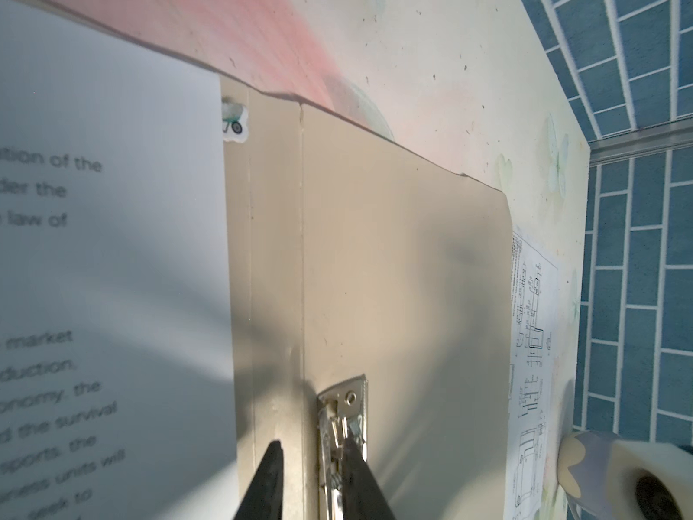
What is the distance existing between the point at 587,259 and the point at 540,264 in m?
0.334

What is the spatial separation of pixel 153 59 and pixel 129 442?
101mm

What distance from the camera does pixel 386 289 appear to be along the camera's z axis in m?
0.151

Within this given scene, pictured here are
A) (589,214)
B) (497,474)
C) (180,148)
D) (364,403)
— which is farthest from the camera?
(589,214)

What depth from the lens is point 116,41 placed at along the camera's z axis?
0.074m

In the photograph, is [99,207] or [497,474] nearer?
[99,207]

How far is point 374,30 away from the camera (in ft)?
0.505

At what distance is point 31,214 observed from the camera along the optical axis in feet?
0.199

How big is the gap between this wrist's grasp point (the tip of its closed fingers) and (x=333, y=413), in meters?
0.035

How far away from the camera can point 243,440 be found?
0.093 meters

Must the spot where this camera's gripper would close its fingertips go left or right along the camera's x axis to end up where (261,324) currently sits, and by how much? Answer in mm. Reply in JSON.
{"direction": "left", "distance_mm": 19}

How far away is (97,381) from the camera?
6.7 centimetres

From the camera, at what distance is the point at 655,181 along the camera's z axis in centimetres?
57.3

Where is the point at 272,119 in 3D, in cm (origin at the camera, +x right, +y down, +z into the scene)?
(-2.8, -4.7, 10.7)

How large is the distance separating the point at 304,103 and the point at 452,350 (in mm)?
166

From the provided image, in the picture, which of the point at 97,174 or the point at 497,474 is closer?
the point at 97,174

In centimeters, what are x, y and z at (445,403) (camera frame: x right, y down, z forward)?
(6.4, 8.9, 19.4)

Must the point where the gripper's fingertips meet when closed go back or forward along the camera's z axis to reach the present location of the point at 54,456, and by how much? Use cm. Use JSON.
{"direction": "back", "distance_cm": 3.0}

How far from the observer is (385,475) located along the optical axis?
0.151 metres

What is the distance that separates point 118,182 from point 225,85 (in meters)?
0.046

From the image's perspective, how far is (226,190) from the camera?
0.095 metres

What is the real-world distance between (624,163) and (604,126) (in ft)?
0.288

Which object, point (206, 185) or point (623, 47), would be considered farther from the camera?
point (623, 47)

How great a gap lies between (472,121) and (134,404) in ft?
0.846

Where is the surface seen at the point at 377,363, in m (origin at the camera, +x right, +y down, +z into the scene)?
(0.014, 0.049, 0.145)

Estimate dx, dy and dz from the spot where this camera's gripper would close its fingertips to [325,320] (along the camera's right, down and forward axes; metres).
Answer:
(0.003, -0.033, 0.034)

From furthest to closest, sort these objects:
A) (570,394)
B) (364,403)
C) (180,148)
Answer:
(570,394), (364,403), (180,148)
